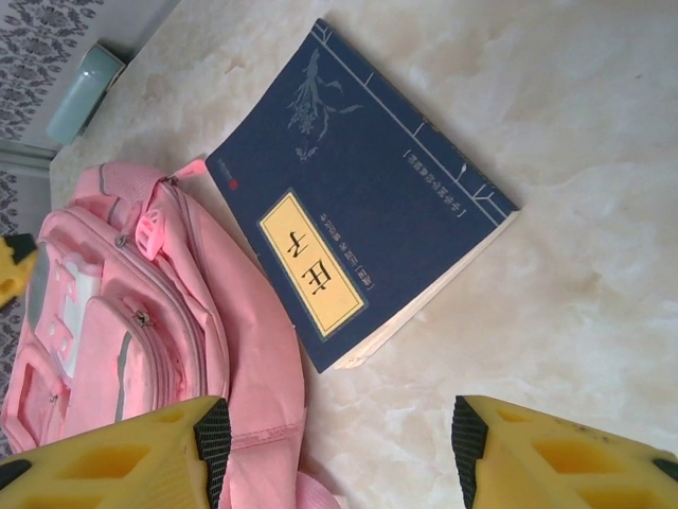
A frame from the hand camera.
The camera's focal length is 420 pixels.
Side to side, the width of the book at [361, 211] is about 13 cm.
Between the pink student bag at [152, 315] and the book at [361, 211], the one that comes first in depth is the book.
